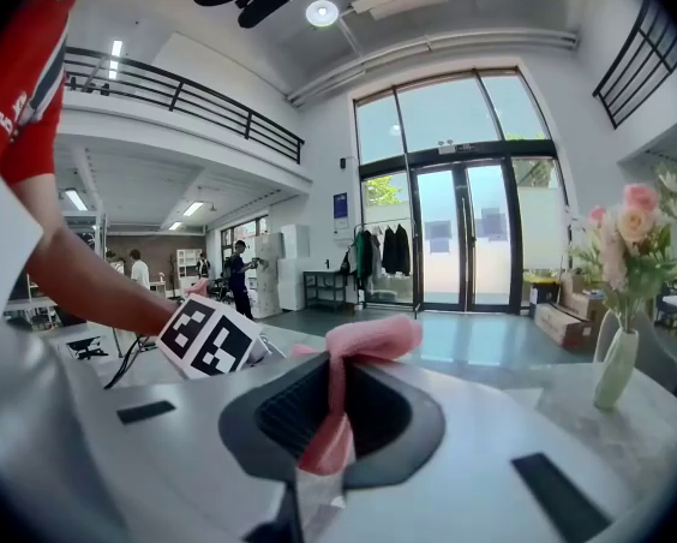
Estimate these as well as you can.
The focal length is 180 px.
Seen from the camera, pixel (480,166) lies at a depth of 203.7 cm.
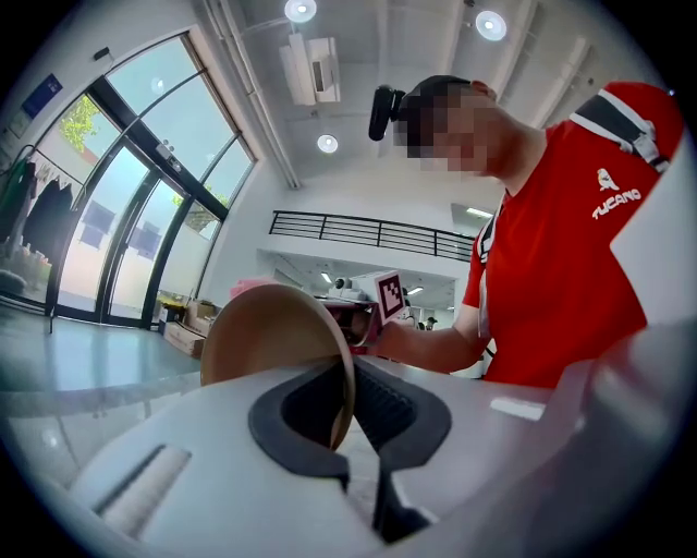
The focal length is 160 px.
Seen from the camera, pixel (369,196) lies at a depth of 429.5 cm.
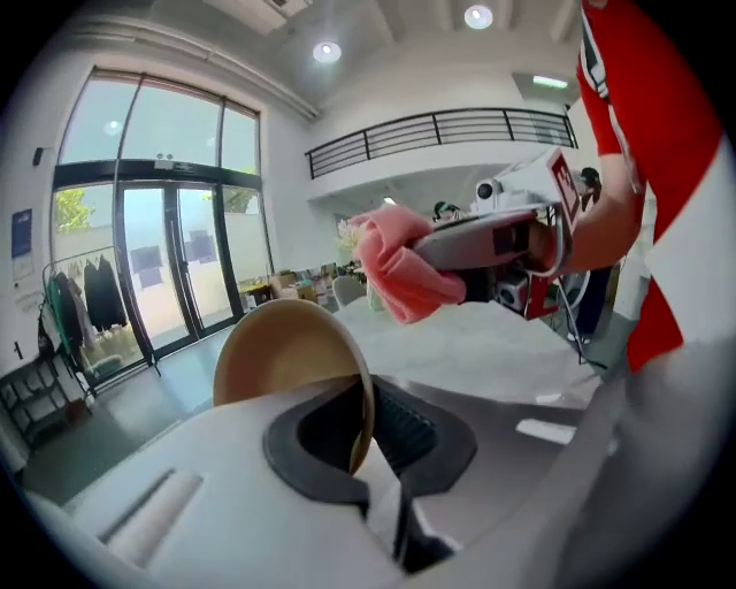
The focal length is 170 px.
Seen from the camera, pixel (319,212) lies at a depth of 413.9 cm.
